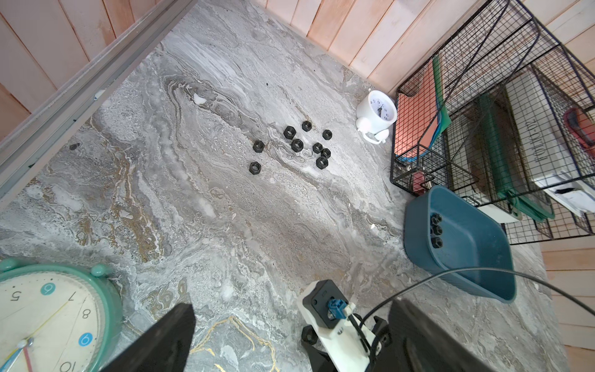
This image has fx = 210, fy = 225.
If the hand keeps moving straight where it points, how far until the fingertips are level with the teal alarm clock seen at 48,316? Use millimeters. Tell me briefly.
58 mm or so.
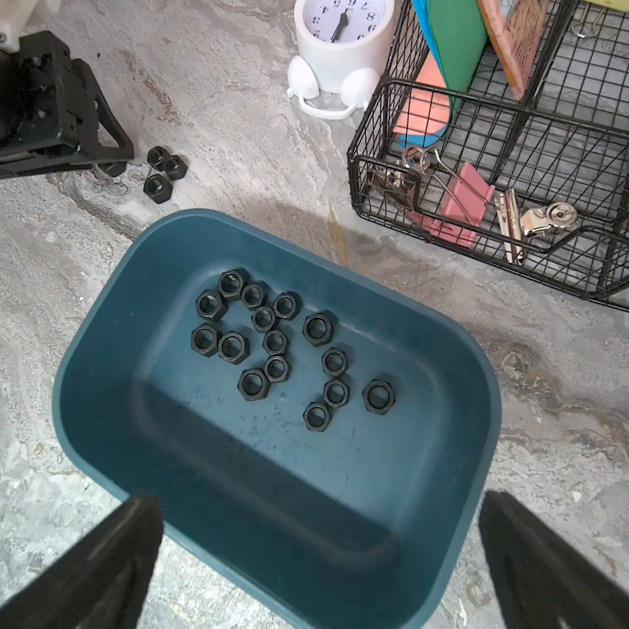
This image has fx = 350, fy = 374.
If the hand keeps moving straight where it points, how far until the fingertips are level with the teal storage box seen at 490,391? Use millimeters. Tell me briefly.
86 mm or so.
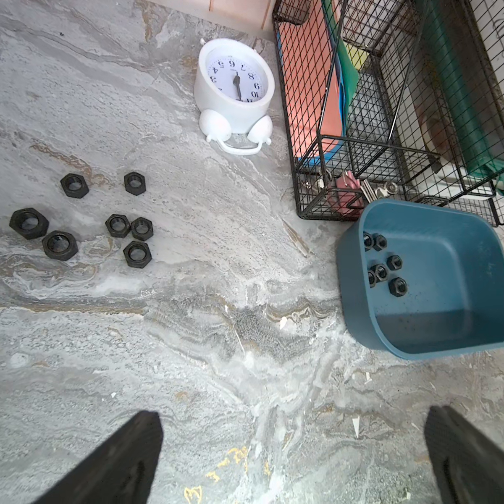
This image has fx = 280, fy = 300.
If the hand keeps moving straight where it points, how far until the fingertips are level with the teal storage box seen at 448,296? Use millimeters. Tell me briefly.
274 mm or so.
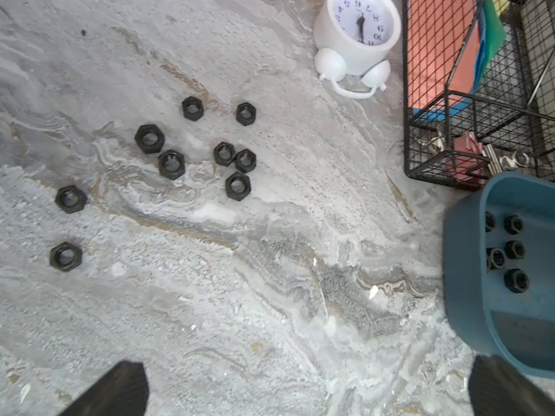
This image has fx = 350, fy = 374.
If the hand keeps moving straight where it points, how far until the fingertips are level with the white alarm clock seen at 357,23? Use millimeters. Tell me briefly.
333 mm or so.
